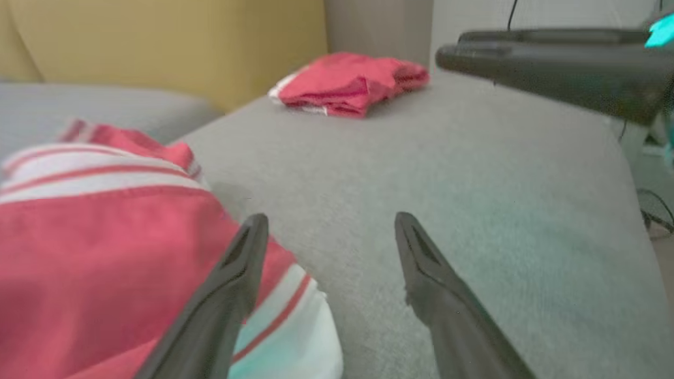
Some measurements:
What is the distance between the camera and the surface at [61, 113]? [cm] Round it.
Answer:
Somewhere near 50 centimetres.
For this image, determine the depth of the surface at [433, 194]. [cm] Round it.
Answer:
24 centimetres from the camera.
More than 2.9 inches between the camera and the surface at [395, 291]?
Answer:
yes
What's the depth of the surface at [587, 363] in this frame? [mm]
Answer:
The depth is 141 millimetres.
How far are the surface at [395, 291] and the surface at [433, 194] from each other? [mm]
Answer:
About 96 millimetres apart.
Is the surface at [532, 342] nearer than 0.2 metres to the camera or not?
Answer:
yes
